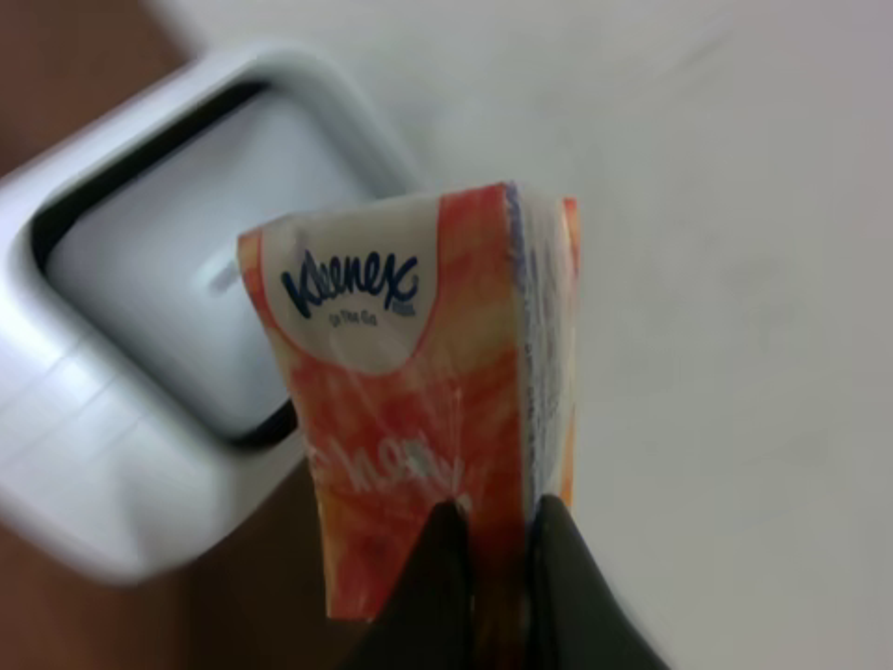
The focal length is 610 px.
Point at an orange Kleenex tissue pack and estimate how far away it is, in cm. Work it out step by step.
Location: (413, 289)
Edge pixels: (398, 198), (493, 577)
Apparent size = √((493 − 398)² + (577 − 198)²) = 391 px
Actual size ≈ 5.4 cm
Distance = focal length × actual size / apparent size = 610 × 5.4 / 391 = 8.4 cm
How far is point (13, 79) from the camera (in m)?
0.188
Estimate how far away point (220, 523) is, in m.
0.141
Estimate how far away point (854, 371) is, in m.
0.203
